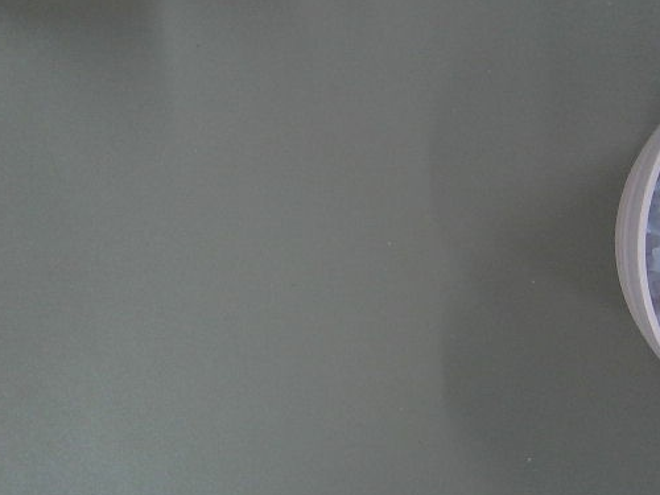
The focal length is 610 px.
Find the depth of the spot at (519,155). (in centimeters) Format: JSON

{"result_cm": 36.4}

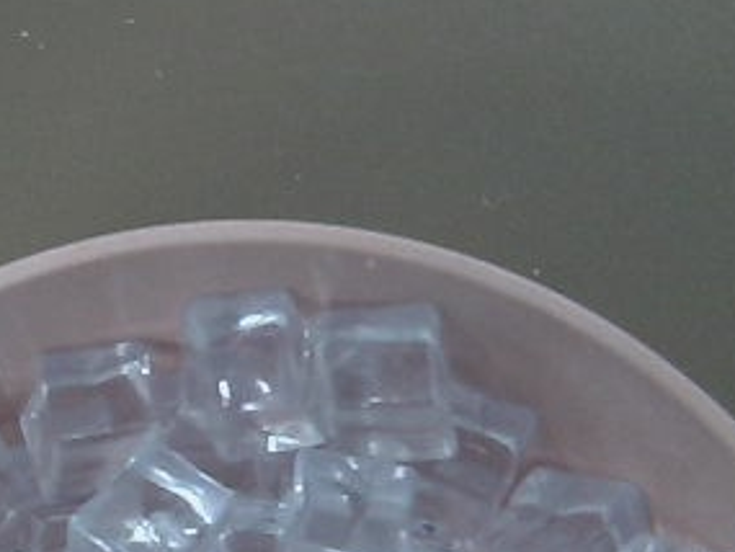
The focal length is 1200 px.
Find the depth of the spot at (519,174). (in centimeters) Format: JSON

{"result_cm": 29.6}

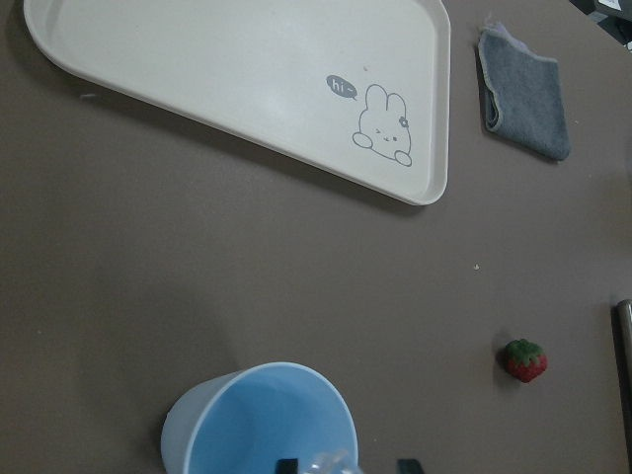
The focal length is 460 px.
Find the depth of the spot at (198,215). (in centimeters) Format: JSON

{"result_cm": 27.4}

